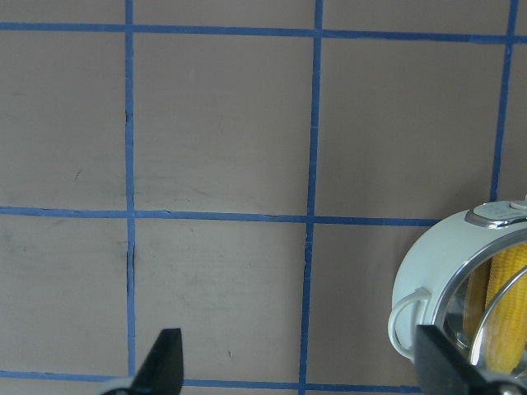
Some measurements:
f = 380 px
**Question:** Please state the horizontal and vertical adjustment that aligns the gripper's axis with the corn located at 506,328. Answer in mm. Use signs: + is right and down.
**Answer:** (261, 119)

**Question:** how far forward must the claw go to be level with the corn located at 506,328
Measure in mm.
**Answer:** 260

